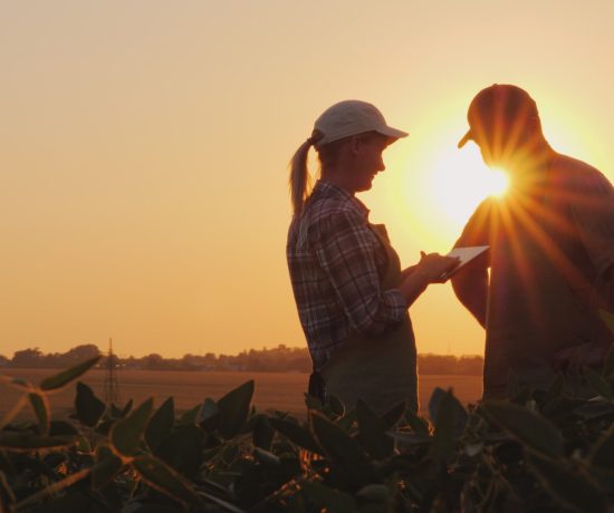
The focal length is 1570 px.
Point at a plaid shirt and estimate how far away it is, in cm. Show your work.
Location: (339, 272)
Opposite edges: (324, 181), (346, 337)
Apparent size = √((346 − 324)² + (337 − 181)²) = 158 px
Actual size ≈ 44.5 cm
Depth = focal length × actual size ÷ apparent size = 1570 × 44.5 ÷ 158 = 442.2 cm
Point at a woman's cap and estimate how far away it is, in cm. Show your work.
Location: (353, 122)
Opposite edges: (315, 123), (405, 132)
Apparent size = √((405 − 315)² + (132 − 123)²) = 90 px
Actual size ≈ 27.1 cm
Depth = focal length × actual size ÷ apparent size = 1570 × 27.1 ÷ 90 = 472.7 cm
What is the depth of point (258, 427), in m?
2.35
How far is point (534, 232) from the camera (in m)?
4.19
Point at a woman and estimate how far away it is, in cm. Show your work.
Location: (352, 265)
Opposite edges: (334, 105), (372, 408)
Apparent size = √((372 − 334)² + (408 − 105)²) = 305 px
Actual size ≈ 86.7 cm
Depth = focal length × actual size ÷ apparent size = 1570 × 86.7 ÷ 305 = 446.3 cm
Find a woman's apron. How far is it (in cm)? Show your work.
Location: (376, 358)
Opposite edges: (370, 405), (383, 226)
Apparent size = √((383 − 370)² + (405 − 226)²) = 179 px
Actual size ≈ 50.8 cm
Depth = focal length × actual size ÷ apparent size = 1570 × 50.8 ÷ 179 = 445.6 cm
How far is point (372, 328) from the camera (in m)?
4.39
